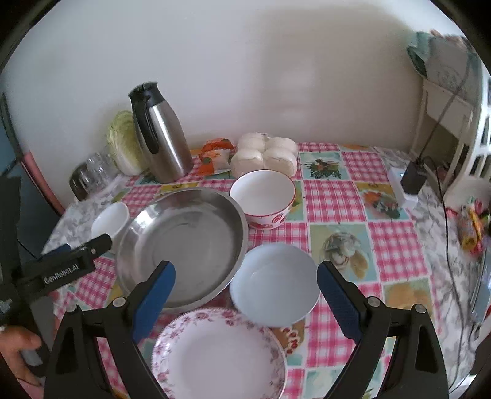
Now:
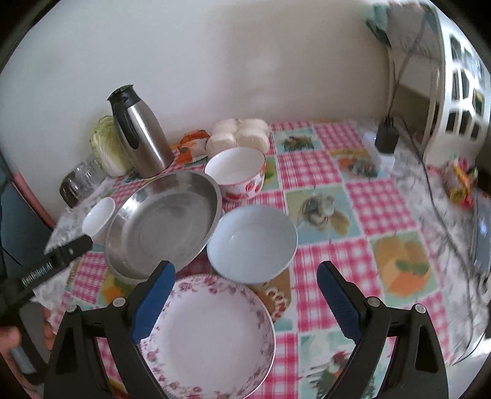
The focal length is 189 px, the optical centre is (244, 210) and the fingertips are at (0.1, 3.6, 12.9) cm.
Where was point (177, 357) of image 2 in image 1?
[188, 381]
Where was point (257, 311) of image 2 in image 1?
[271, 348]
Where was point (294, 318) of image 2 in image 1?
[304, 354]
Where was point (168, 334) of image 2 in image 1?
[180, 358]
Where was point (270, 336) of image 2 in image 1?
[282, 372]
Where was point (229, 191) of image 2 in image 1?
[255, 221]
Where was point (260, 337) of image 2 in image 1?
[271, 371]
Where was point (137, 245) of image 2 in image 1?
[151, 263]
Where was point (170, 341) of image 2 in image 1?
[182, 365]
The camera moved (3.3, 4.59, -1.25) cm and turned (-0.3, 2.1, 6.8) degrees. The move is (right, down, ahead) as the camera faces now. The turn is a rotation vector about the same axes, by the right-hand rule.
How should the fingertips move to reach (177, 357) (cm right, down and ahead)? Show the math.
Same point in image 1: (188, 381)
Lens distortion: too large to triangulate
Estimated depth ≈ 18.4 cm
Right of the camera ≈ -8.9 cm
Down from the camera ≈ 19.7 cm
Offset = (right, down, depth) - fingertips = (-8.9, 19.7, 18.4) - (0.1, 3.6, 12.9) = (-9.0, 16.1, 5.5) cm
Would the fingertips close on that exact spot? no
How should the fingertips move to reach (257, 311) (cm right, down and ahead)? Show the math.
Same point in image 1: (271, 348)
Lens distortion: too large to triangulate
Estimated depth ≈ 20.5 cm
Right of the camera ≈ 1.6 cm
Down from the camera ≈ 12.2 cm
Offset = (right, down, depth) - fingertips = (1.6, 12.2, 20.5) - (0.1, 3.6, 12.9) = (1.5, 8.6, 7.6) cm
Would the fingertips close on that exact spot? no
